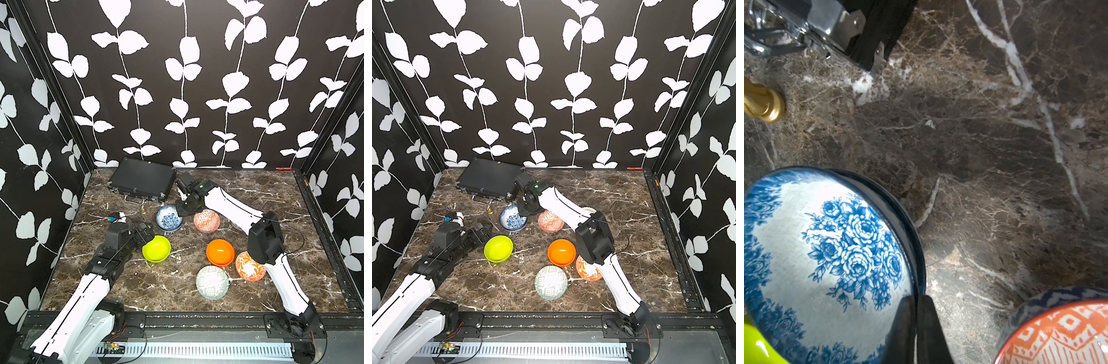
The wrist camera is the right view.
Give the horizontal offset in the image from the fingertips to the blue-white floral bowl at (827, 252). Use a full sentence.
With respect to the gripper tips, the lateral displacement of the blue-white floral bowl at (827, 252) is 65 mm to the left.

How far ahead, along the approach direction, is the blue-white floral bowl at (827, 252) from the gripper fingers? Use a full sentence.
Counting only the direction the gripper points, the blue-white floral bowl at (827, 252) is ahead of the jaw tips by 53 mm.

